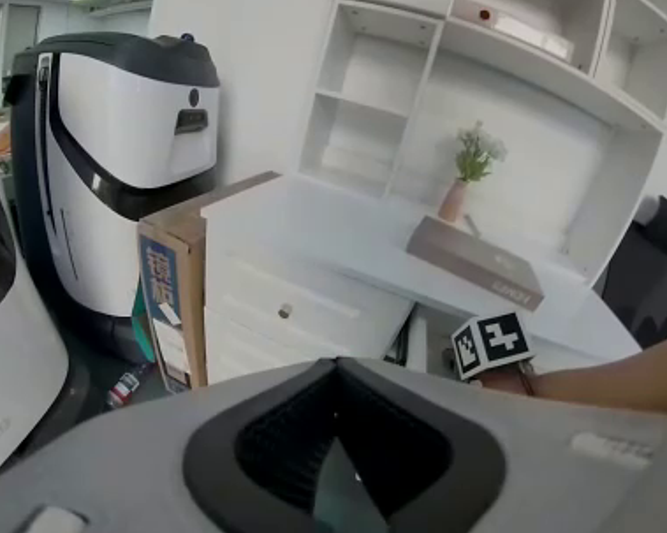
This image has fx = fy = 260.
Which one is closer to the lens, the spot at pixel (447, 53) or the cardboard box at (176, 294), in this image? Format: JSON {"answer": "cardboard box at (176, 294)"}
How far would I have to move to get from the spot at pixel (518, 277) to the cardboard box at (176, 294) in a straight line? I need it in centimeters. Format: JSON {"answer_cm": 71.6}
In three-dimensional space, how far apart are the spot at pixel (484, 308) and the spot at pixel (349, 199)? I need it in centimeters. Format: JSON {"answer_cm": 43.7}
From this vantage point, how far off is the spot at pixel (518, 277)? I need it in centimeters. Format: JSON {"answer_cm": 45.7}
